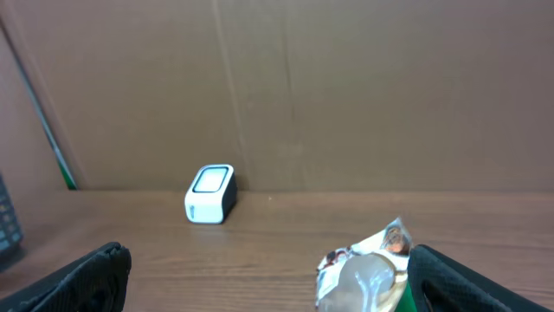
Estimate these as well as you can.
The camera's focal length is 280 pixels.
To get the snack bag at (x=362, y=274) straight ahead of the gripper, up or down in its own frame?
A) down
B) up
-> A
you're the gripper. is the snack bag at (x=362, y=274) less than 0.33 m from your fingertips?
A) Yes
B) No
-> A
